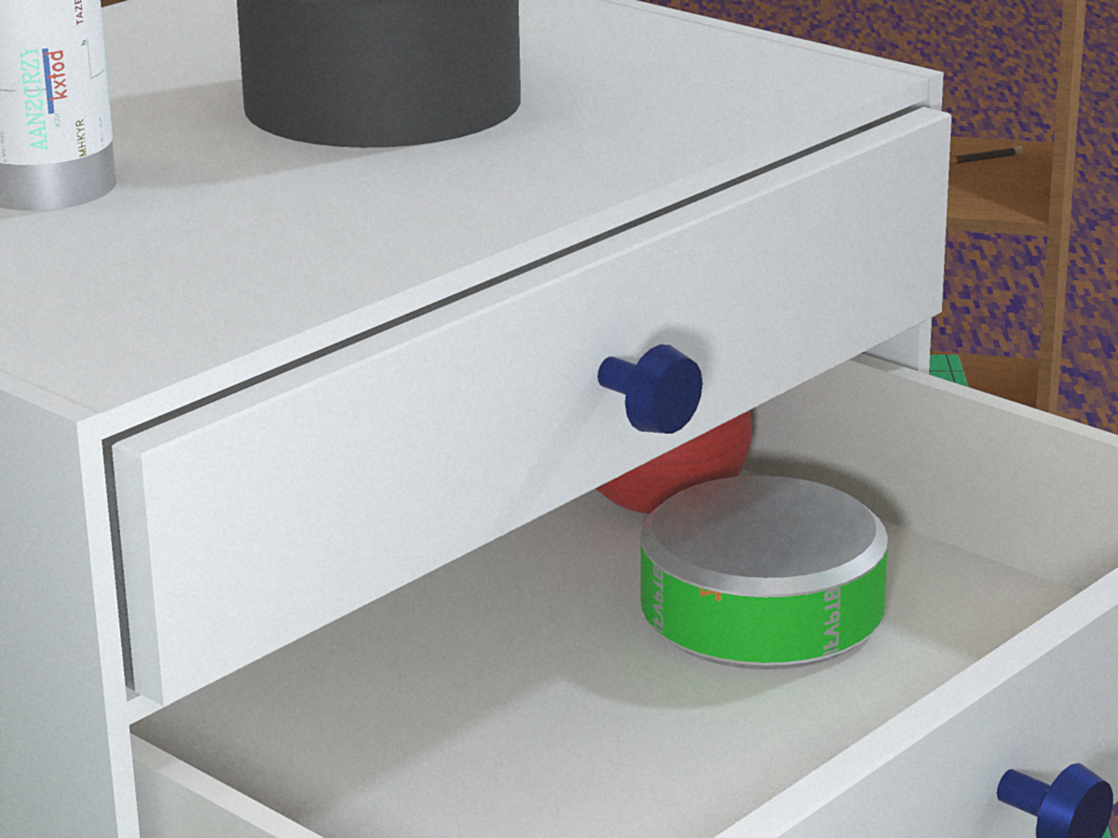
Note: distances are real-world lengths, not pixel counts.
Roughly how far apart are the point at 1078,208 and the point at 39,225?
3246mm

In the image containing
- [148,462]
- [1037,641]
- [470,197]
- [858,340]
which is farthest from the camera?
[858,340]

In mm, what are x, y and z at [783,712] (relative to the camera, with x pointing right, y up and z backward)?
(74, -96, -869)

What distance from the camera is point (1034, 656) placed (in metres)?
0.754

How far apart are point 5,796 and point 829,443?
0.363 meters

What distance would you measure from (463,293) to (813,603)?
0.609 ft

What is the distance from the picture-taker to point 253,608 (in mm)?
730

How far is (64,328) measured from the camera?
737mm

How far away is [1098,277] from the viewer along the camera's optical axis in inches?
144.31

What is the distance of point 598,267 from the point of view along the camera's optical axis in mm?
801

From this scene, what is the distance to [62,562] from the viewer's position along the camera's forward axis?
0.705 metres

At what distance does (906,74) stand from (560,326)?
206mm

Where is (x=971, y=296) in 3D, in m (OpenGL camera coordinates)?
(0.560, 0.166, -3.608)

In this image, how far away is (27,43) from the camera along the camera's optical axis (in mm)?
799

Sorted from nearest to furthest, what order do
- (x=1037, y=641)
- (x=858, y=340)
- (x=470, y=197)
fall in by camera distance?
(x=1037, y=641)
(x=470, y=197)
(x=858, y=340)

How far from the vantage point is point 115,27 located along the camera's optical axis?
3.283ft

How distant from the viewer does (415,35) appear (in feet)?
2.813

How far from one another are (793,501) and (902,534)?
0.229 ft

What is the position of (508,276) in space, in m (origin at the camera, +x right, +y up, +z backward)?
(-0.019, 0.053, -0.990)

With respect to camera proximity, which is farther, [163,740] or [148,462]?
[163,740]

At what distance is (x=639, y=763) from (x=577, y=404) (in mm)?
120

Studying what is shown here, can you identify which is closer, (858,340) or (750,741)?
(750,741)

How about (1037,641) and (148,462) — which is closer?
(148,462)
